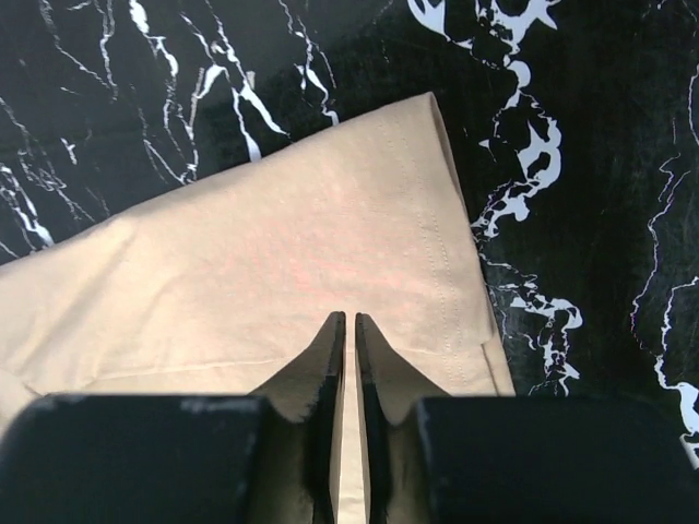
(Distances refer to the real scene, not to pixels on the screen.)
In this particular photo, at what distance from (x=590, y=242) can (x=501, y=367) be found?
7.5 cm

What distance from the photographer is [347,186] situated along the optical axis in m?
0.20

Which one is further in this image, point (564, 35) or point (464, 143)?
point (464, 143)

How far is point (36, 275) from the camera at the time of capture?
32.1 centimetres

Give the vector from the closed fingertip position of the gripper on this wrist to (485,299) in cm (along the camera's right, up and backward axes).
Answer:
(6.4, 0.4, -5.2)

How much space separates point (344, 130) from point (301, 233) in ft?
0.19

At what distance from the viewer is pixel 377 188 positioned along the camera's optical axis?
7.74 inches

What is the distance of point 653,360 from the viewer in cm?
18.7

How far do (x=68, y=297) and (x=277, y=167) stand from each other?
21.8 centimetres

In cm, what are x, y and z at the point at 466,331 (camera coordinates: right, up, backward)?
(5.6, -3.2, -21.1)

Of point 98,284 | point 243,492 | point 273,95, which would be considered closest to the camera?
point 243,492

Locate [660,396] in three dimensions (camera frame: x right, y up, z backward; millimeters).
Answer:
(140, -59, -193)

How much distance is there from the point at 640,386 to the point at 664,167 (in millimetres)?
101

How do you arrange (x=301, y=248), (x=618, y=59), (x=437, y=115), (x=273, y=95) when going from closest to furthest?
(x=618, y=59) < (x=437, y=115) < (x=273, y=95) < (x=301, y=248)

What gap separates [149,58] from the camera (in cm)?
21.4

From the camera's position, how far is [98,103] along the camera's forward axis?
9.30 inches

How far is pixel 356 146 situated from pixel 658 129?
4.56 inches

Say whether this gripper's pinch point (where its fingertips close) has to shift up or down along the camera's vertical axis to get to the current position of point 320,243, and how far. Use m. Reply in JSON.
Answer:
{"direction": "up", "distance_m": 0.031}

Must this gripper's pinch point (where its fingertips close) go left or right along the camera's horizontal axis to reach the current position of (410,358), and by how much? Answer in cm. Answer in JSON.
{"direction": "right", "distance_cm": 3.2}

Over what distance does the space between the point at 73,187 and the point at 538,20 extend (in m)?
0.28

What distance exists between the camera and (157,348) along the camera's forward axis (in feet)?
1.00

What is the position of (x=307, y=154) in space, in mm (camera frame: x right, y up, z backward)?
(-22, 53, -203)

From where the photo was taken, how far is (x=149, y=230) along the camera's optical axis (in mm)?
258

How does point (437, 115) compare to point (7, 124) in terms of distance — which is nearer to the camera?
point (437, 115)

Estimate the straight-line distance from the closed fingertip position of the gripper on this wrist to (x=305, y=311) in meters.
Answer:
0.10

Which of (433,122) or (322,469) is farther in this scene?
(433,122)

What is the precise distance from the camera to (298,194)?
212mm
